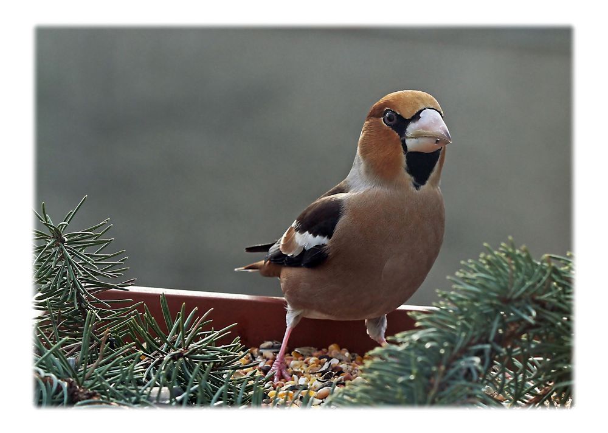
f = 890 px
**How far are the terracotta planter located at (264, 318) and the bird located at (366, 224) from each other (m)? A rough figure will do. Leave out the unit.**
0.10

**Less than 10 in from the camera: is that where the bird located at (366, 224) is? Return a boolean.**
False

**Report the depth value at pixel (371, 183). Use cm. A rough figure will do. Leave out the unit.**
48

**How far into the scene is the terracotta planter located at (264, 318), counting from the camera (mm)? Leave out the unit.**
529

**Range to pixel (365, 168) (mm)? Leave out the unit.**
488

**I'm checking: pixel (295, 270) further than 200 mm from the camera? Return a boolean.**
True

